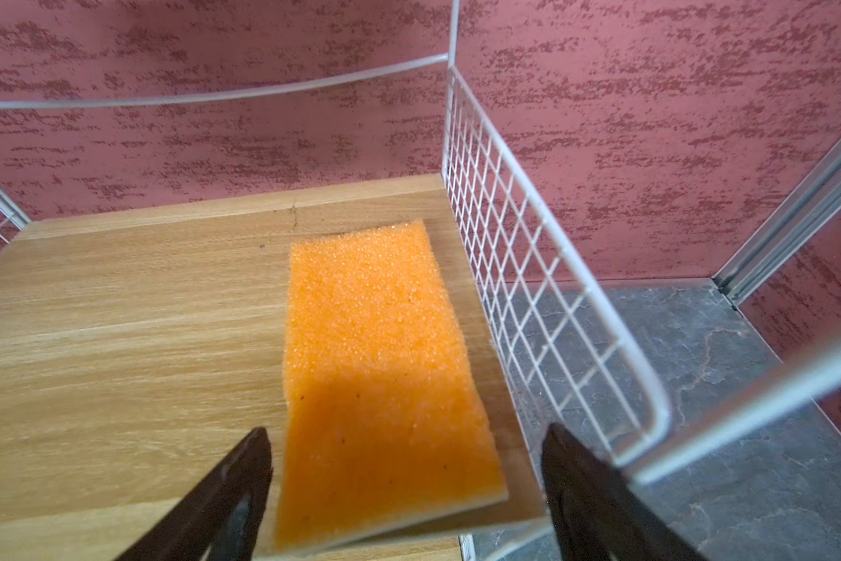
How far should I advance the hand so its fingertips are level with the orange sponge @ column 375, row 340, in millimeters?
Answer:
40 millimetres
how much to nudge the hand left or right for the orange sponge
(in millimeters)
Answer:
left: 9 millimetres
